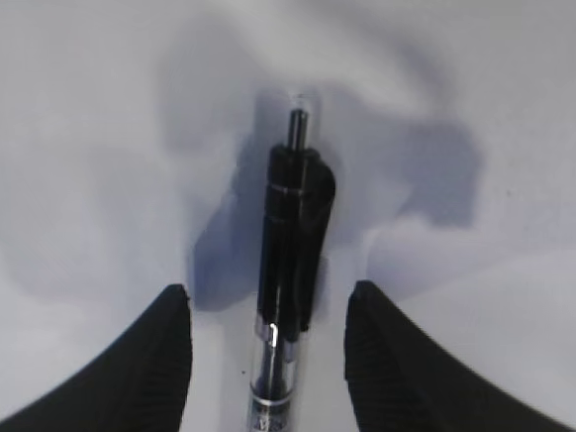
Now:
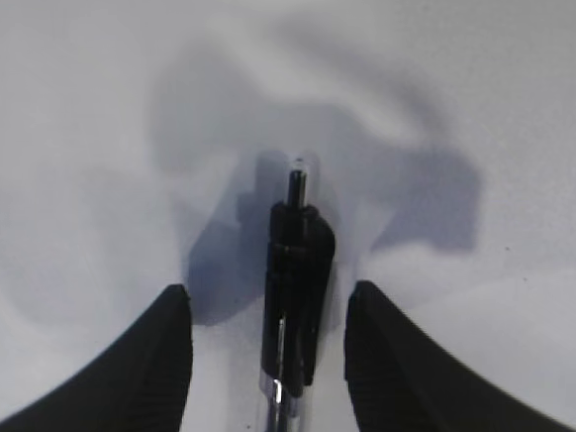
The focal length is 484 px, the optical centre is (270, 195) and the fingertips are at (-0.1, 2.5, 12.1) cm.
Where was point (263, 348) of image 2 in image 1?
[260, 291]
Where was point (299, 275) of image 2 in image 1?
[297, 218]
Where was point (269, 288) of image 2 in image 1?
[267, 231]
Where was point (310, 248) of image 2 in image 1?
[309, 189]
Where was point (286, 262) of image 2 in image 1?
[285, 205]
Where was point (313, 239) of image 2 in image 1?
[312, 180]
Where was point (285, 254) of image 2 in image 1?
[284, 196]
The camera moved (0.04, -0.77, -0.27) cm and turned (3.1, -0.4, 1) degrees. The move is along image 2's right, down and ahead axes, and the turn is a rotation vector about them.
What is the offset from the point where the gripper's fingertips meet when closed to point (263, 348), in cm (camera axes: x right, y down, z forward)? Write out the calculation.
In image 1: (260, 291)
Lens distortion: small
Corrected for the turn = (260, 291) rotated by (-3.1, 0.4, -1) degrees = (265, 319)
Shift in y = 319 - 348 = -29 px
Pixels from centre = 319 - 195 = 124 px
Depth = (focal length * move down - pixels from centre * move ahead) / shift = (484 * (-0.77) - 124 * (-0.27)) / (-29) = (-372.68 - (-33.48)) / (-29) = -339.2 / (-29) = 11.7 cm
Right of the camera = (x - centre x) * depth / focal length = (263 - 270) * 11.7 / 484 = -0.2 cm
Down from the camera = (y - centre y) * depth / focal length = (348 - 195) * 11.7 / 484 = 3.7 cm
Offset = (right, down, depth) - fingertips = (-0.2, 3.7, 11.7) - (-0.1, 2.5, 12.1) = (-0.1, 1.2, -0.4) cm
Between the fingers? yes
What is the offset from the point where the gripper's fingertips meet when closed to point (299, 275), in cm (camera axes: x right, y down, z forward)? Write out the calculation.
In image 1: (297, 218)
Lens distortion: small
Corrected for the turn = (297, 218) rotated by (-3.1, 0.4, -1) degrees = (301, 244)
Shift in y = 244 - 275 = -31 px
Pixels from centre = 244 - 195 = 49 px
Depth = (focal length * move down - pixels from centre * move ahead) / shift = (484 * (-0.77) - 49 * (-0.27)) / (-31) = (-372.68 - (-13.23)) / (-31) = -359.45 / (-31) = 11.6 cm
Right of the camera = (x - centre x) * depth / focal length = (299 - 270) * 11.6 / 484 = 0.7 cm
Down from the camera = (y - centre y) * depth / focal length = (275 - 195) * 11.6 / 484 = 1.9 cm
Offset = (right, down, depth) - fingertips = (0.7, 1.9, 11.6) - (-0.1, 2.5, 12.1) = (0.8, -0.6, -0.5) cm
Between the fingers? yes
